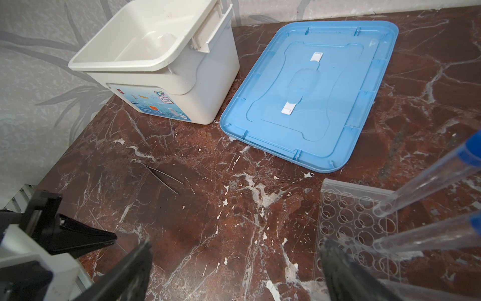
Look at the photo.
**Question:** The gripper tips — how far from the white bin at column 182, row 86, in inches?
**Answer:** roughly 10.2 inches

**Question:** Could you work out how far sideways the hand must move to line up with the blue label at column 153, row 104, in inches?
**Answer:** 7.0 inches to the left

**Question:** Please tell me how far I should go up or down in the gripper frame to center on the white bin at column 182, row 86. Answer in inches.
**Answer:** 2.0 inches up

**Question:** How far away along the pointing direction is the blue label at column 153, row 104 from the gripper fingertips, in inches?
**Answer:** roughly 13.0 inches

